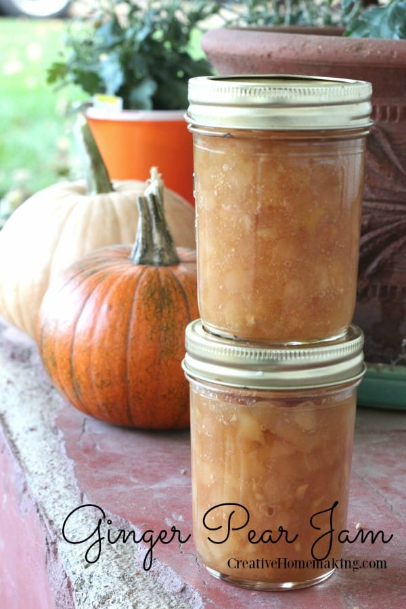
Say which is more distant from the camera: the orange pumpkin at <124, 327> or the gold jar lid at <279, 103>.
the orange pumpkin
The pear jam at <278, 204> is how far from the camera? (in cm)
50 centimeters
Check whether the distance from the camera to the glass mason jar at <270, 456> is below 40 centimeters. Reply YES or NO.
NO
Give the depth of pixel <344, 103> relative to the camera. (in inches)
20 inches
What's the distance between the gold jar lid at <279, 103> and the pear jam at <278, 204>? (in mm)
39 millimeters
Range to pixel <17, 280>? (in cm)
86 centimeters
